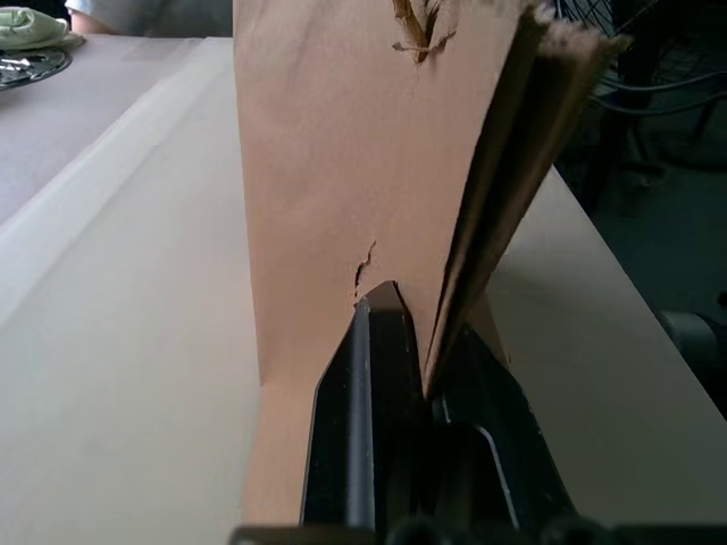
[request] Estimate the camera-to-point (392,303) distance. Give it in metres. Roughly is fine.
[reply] About 0.08 m.
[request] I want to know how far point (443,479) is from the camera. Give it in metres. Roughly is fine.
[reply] About 0.06 m.
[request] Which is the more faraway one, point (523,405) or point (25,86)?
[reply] Point (25,86).
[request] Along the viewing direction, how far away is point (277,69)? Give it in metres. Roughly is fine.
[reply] About 0.16 m.
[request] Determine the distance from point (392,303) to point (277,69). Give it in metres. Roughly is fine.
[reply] About 0.12 m.
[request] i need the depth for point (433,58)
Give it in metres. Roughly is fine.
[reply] About 0.07 m.
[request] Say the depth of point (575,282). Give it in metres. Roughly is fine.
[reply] About 0.23 m.
